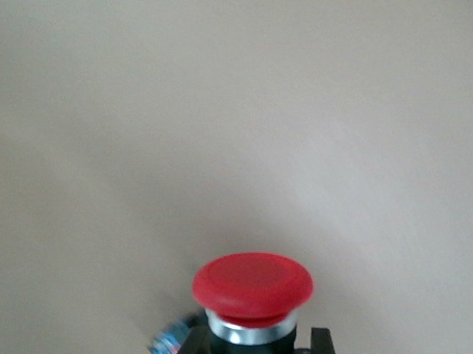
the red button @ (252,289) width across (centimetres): 3.8
